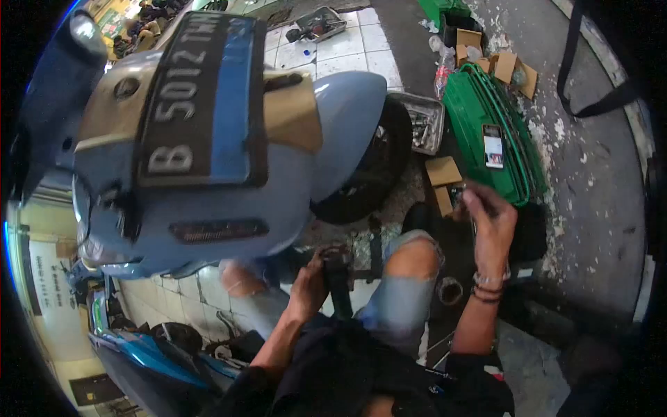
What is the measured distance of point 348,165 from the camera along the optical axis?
0.457 m

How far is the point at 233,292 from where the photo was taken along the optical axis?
459mm

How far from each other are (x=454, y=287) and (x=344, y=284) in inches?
24.68

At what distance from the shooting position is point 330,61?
3.521ft

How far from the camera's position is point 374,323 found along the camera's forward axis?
17.17 inches

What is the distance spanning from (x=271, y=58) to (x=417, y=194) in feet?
4.368

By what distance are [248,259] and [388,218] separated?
0.600 m

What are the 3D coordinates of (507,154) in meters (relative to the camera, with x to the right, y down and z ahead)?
(0.620, -0.187, 0.567)

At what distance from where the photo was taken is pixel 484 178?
63.8 centimetres

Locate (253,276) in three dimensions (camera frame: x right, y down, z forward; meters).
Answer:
(-0.196, 0.169, 0.468)

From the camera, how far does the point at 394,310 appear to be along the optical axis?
375 mm

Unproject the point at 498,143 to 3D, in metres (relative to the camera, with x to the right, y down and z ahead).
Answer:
(0.578, -0.222, 0.571)

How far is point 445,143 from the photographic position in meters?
0.866

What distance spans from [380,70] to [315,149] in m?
0.962

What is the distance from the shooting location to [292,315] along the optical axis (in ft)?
1.081

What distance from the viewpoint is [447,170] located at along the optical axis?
0.797 meters

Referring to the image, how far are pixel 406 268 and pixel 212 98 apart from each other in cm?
38.0

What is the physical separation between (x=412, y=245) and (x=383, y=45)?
122.0 centimetres
